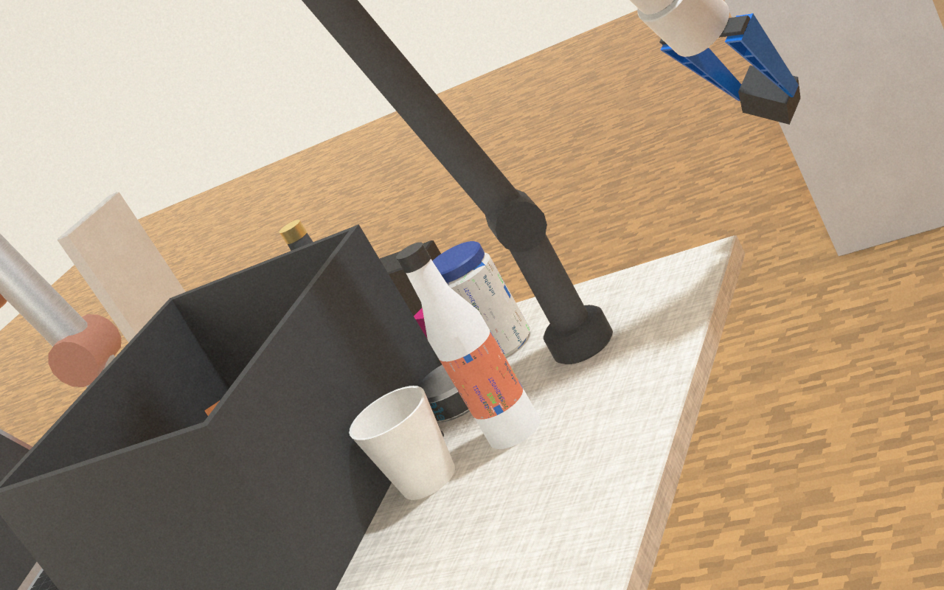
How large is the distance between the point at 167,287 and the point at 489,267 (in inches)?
126.02

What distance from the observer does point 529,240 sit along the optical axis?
4.494 ft

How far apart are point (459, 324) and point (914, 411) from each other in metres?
1.272

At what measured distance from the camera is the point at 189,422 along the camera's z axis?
62.33 inches

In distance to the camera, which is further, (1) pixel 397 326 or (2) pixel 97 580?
(1) pixel 397 326

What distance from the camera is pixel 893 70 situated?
2630 mm

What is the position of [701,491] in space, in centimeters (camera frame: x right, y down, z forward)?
(42.4, 36.3, 237.4)

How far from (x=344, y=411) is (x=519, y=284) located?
235.5 centimetres

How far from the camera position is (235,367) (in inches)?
64.93

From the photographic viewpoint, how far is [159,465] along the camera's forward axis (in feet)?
3.976

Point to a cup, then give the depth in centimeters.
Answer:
[406, 444], 129.8 centimeters

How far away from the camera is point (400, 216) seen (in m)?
4.875

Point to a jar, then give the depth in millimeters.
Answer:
(484,293), 1499 millimeters

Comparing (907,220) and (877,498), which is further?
(907,220)

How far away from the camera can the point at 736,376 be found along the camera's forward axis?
8.744 ft

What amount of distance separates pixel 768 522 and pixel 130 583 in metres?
1.237

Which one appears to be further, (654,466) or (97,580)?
(97,580)

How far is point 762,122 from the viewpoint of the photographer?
385.1 centimetres

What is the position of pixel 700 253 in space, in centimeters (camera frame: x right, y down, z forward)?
(26.9, -4.9, 151.4)
